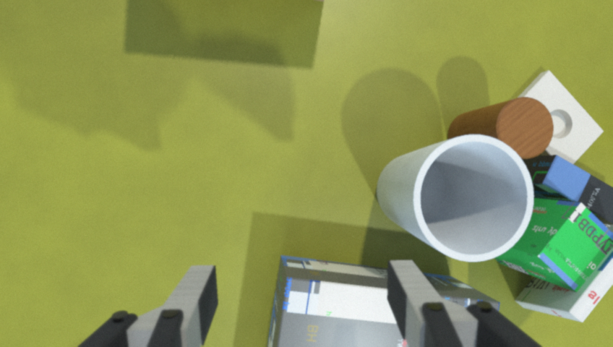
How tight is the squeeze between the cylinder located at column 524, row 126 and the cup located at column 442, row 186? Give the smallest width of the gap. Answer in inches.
0.4 inches

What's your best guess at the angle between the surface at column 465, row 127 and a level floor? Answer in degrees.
90°

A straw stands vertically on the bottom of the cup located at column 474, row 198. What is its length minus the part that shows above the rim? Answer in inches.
3.3 inches

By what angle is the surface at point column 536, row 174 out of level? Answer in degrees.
90°

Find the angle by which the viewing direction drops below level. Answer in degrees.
83°

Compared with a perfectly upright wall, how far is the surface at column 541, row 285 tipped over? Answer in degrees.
20°

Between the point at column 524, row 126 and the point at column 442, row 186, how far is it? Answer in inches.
2.9 inches

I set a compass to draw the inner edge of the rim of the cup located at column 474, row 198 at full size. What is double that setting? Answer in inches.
2.3 inches

